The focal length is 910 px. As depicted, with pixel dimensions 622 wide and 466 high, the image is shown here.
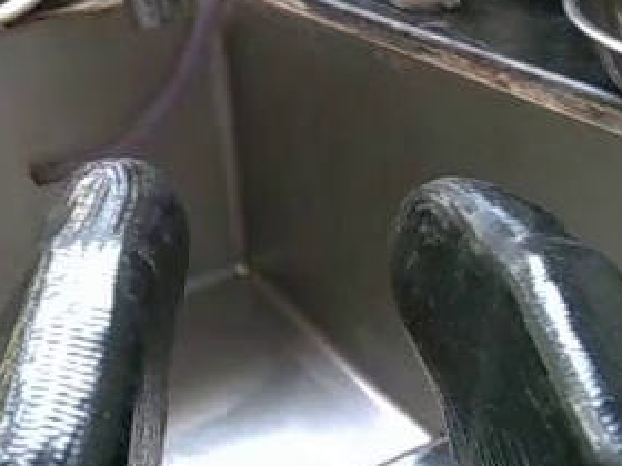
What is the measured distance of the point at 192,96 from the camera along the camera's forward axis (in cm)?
59.9

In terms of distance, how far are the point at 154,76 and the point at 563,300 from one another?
531 mm

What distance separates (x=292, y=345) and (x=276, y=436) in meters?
0.078

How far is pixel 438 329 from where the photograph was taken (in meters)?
0.095

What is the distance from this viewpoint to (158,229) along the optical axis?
0.085 meters

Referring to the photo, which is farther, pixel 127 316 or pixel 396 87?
pixel 396 87

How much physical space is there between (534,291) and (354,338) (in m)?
0.478

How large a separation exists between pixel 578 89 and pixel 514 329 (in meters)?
0.282

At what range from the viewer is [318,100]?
1.636 feet

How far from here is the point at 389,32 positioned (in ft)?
1.409

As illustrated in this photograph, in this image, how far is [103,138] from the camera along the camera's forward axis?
57.8 cm

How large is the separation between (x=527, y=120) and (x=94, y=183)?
292 millimetres

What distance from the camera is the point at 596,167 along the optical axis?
1.097 ft

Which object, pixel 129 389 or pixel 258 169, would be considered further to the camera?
pixel 258 169

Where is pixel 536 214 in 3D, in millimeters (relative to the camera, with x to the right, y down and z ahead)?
(21, -2, 88)

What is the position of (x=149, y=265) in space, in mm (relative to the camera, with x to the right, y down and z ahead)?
(-14, 3, 77)

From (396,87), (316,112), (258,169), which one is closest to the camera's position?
(396,87)

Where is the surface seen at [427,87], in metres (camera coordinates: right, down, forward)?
(0.052, -0.066, 0.410)

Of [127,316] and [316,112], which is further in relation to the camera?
[316,112]

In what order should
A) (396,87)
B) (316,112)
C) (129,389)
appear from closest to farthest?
(129,389) < (396,87) < (316,112)

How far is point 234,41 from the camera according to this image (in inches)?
22.35

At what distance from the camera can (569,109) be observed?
33.8 cm
